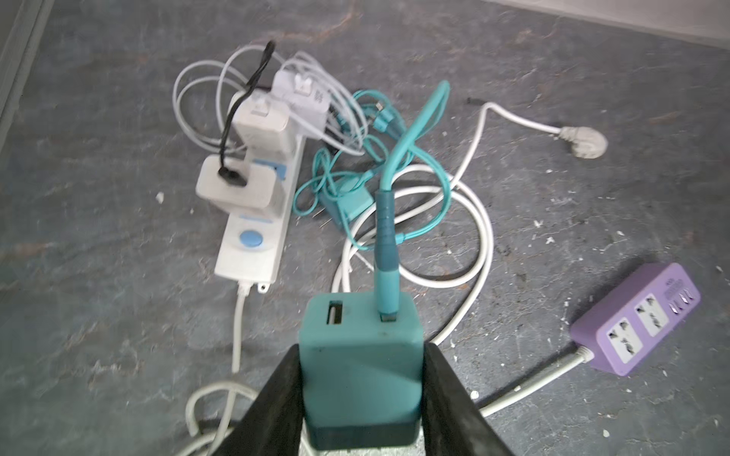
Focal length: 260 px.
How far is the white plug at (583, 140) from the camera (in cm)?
31.7
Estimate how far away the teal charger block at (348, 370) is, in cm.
8.2
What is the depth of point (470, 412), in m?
0.063
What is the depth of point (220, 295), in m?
0.252
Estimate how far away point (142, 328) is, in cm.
23.6
